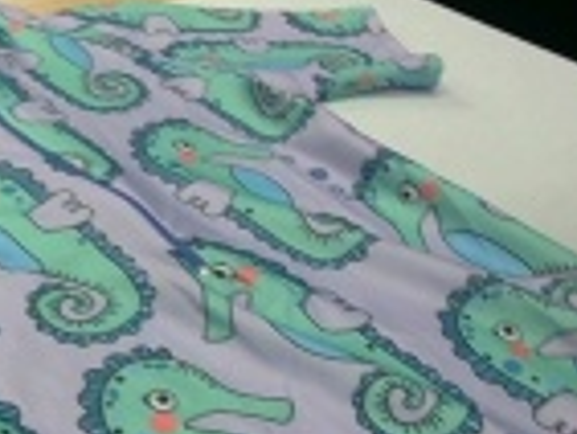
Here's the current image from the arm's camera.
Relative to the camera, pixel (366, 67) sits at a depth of 48.1 centimetres.
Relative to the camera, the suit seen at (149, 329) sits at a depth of 29.0 centimetres.
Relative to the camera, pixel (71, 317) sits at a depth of 28.8 centimetres.
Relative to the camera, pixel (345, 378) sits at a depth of 28.6 centimetres.
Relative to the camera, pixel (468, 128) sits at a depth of 46.9 centimetres.
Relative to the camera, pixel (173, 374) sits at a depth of 27.5 centimetres.
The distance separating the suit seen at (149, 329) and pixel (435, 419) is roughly 9.5 centimetres.
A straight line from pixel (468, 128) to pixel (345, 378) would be 21.9 centimetres long.
